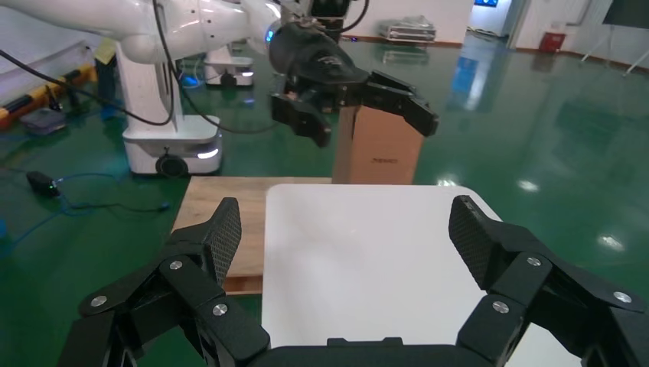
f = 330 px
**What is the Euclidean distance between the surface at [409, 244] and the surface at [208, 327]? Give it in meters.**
0.67

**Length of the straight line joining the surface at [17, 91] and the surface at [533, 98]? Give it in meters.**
5.05

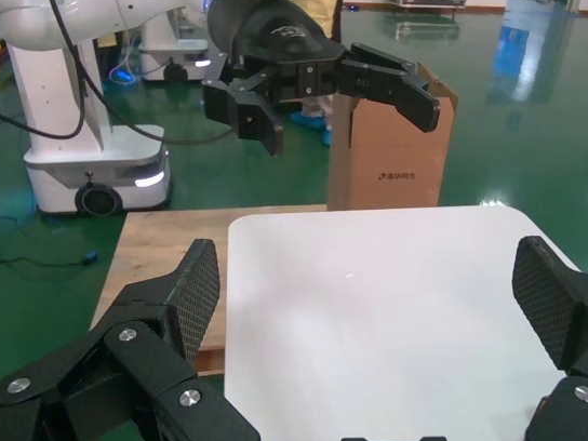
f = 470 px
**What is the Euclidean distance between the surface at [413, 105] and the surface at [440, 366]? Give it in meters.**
0.40

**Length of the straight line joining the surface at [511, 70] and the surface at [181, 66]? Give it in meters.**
2.73

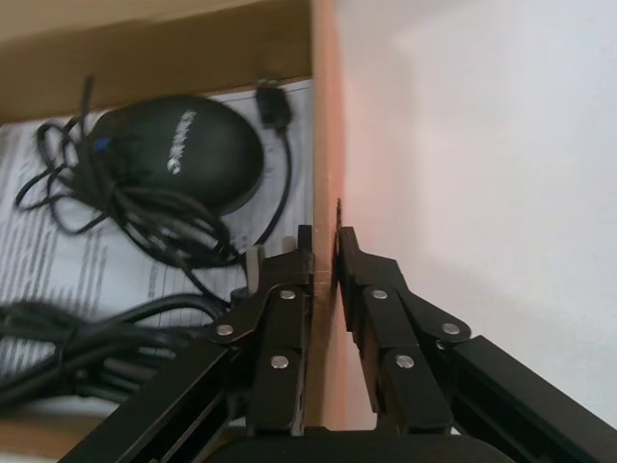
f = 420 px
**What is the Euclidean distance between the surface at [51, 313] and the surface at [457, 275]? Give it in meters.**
0.19

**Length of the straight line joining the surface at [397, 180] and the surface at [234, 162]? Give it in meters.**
0.07

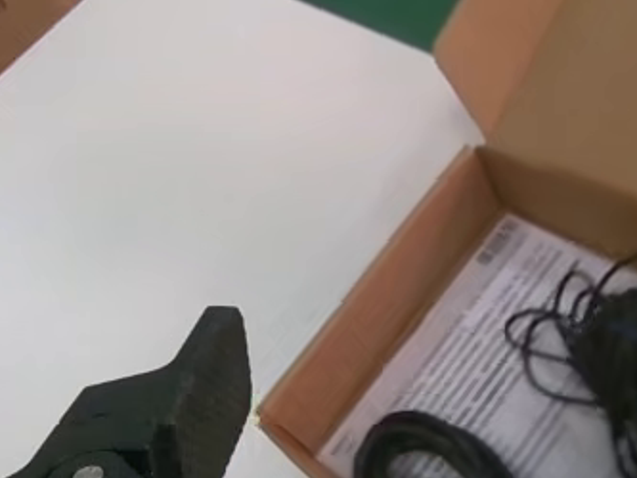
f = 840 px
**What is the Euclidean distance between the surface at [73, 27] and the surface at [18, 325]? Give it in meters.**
0.22

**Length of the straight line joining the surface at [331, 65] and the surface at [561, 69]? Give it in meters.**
0.17

